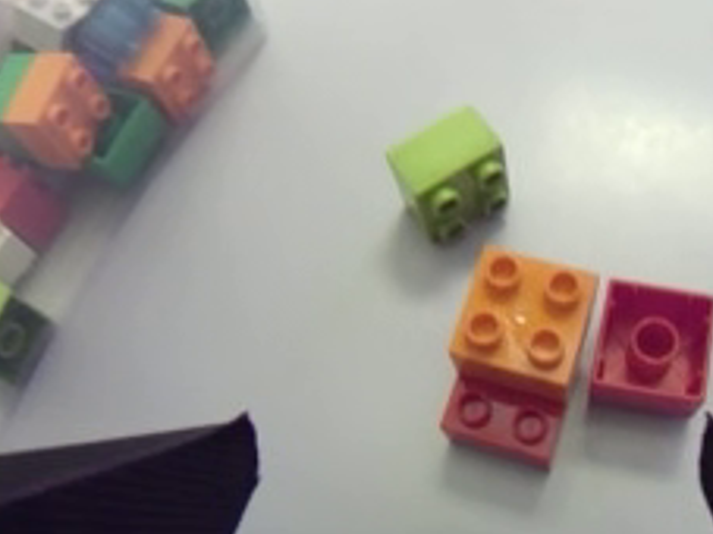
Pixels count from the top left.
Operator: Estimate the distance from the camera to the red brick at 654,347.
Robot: I'd estimate 18.8 cm.
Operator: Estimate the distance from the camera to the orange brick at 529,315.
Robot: I'd estimate 17.6 cm.
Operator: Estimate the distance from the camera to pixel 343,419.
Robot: I'd estimate 21.8 cm.
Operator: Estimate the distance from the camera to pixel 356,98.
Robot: I'd estimate 27.0 cm.
